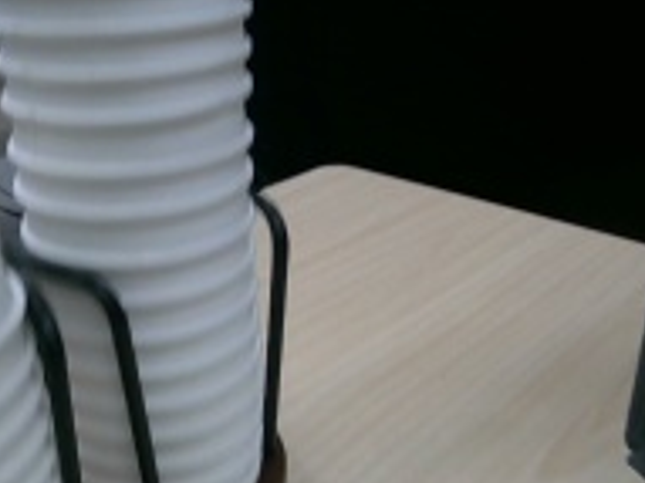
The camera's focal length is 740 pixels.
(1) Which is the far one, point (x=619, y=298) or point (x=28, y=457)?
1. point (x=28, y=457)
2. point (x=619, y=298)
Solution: 2
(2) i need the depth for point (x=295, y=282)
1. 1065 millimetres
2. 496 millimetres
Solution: 2
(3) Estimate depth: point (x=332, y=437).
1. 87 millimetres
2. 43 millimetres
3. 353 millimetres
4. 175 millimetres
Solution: 3
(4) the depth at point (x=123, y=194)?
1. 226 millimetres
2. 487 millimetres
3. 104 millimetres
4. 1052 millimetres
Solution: 1
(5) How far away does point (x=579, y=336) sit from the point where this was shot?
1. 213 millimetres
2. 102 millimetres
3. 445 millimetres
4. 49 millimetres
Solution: 3
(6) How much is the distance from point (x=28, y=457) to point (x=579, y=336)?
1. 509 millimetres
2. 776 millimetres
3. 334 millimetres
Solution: 3
